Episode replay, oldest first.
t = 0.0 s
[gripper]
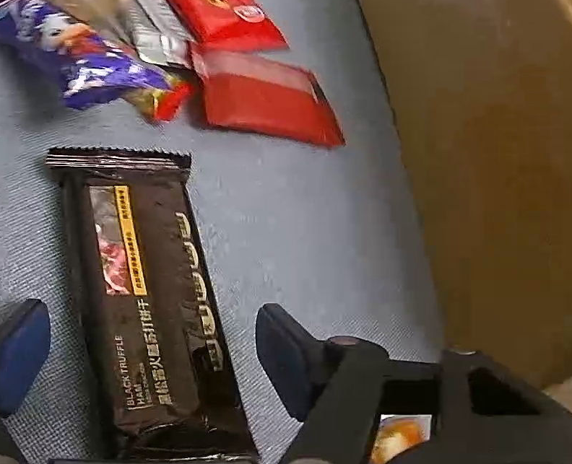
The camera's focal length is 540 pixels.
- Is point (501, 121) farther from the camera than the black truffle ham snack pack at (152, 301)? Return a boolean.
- true
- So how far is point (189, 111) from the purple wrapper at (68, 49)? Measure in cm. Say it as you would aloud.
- eight centimetres
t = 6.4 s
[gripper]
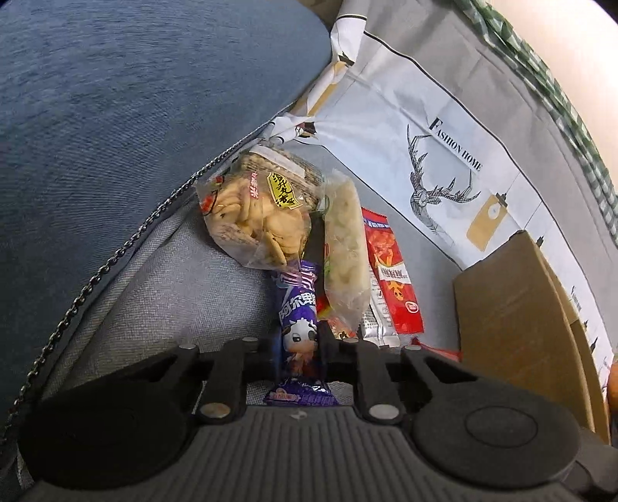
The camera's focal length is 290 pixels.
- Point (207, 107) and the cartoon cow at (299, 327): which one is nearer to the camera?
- point (207, 107)
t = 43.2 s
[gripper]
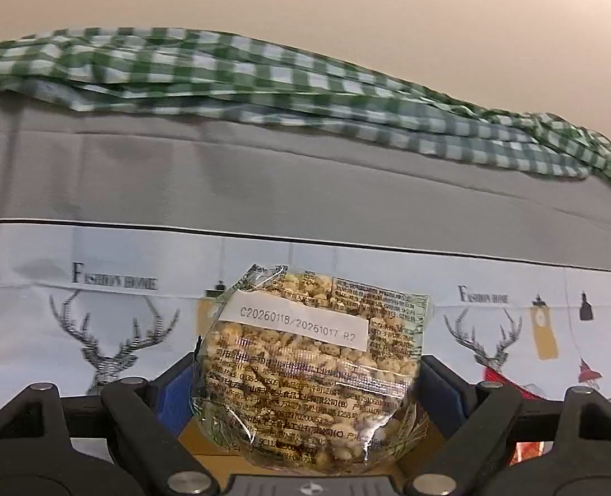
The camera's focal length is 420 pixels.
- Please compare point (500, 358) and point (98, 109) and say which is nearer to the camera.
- point (98, 109)
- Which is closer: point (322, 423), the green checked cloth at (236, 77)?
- point (322, 423)
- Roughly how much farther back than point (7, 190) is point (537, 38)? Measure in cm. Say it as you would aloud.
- thirty-nine centimetres
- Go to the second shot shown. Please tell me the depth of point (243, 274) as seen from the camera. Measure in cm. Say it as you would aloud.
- nineteen centimetres
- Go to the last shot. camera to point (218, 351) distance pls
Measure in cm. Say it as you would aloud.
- thirteen centimetres
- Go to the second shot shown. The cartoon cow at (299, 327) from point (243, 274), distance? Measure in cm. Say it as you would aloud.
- six centimetres
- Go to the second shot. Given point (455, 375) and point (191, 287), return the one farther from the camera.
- point (191, 287)
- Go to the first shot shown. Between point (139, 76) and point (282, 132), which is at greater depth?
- point (282, 132)
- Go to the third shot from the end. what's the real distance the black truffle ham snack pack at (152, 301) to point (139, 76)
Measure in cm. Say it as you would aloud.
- eight centimetres
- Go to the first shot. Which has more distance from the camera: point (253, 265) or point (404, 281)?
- point (404, 281)
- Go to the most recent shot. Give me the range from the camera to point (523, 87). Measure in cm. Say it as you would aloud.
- eighty-eight centimetres
